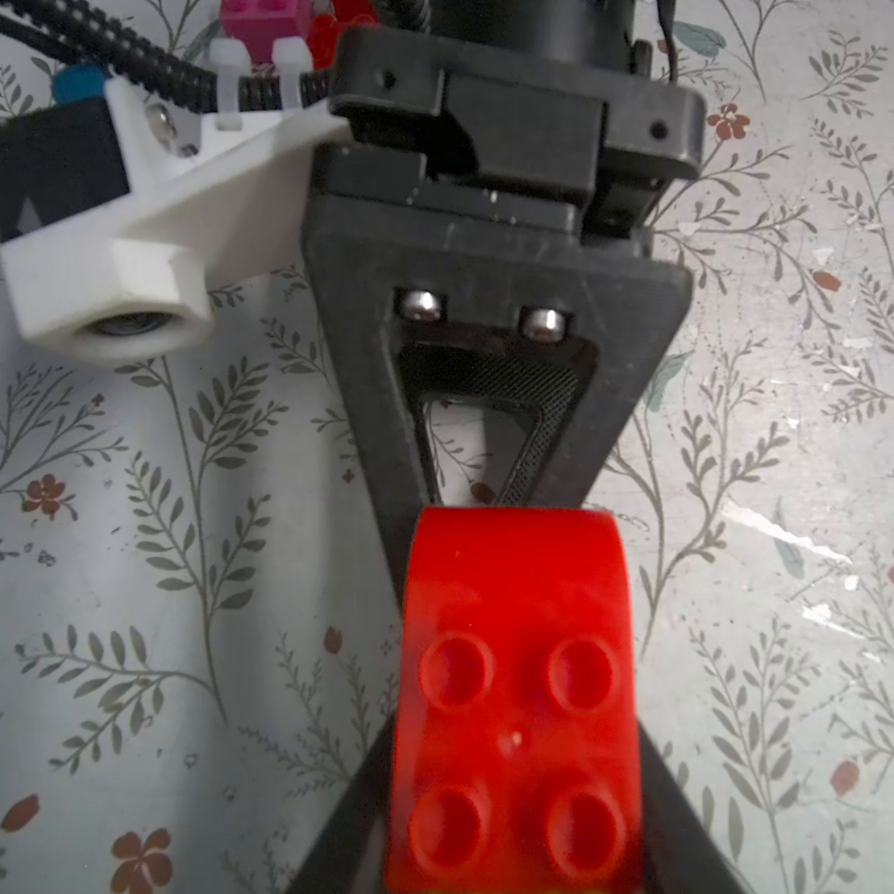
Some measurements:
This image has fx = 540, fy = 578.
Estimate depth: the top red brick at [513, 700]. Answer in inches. 2.8 inches
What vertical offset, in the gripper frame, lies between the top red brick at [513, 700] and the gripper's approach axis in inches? 1.0 inches up
